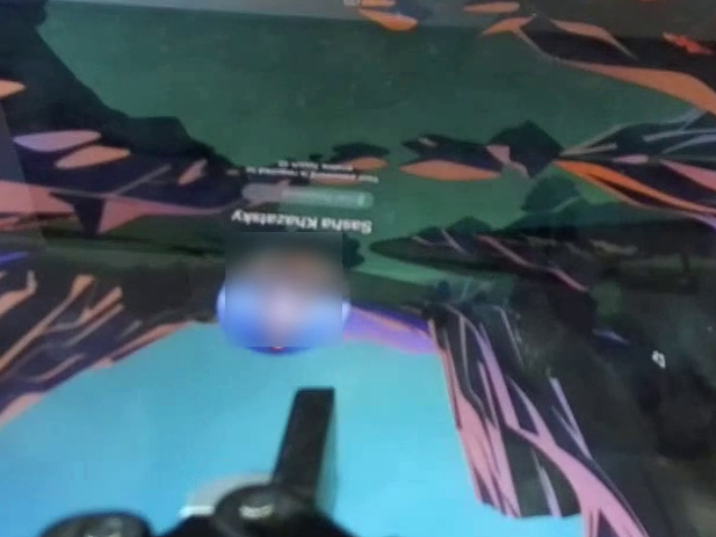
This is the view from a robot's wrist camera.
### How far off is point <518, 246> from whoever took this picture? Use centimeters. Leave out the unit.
19.0

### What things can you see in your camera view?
I see an upside-down computer screen with a colourful landscape wallpaper, a round profile picture, a name with a text bar, a small pointer, and dark gripper parts at the bottom edge.

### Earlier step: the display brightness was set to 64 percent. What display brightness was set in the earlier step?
64 percent

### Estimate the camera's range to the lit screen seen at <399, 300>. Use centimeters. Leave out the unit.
18.0

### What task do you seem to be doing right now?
Unclear; the gripper is just facing a login screen.

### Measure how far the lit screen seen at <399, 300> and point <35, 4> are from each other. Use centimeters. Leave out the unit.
15.2

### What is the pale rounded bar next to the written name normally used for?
It is normally used for typing in a password to log in.

